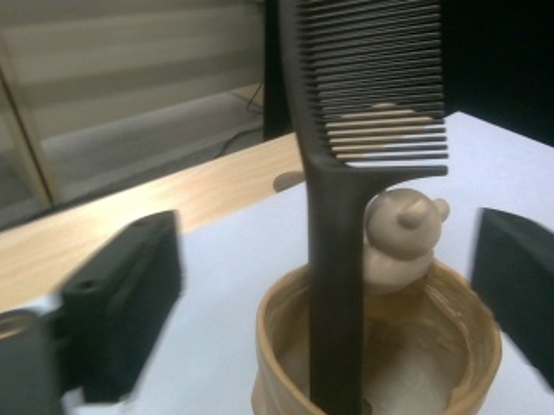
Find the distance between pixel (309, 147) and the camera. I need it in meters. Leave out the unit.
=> 0.12
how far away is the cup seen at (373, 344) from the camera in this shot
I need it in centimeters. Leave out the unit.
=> 17
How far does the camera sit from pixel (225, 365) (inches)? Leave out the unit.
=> 7
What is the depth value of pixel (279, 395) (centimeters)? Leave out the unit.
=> 10
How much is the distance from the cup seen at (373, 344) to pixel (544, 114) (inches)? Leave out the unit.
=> 28
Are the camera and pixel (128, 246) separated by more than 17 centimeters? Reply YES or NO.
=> NO
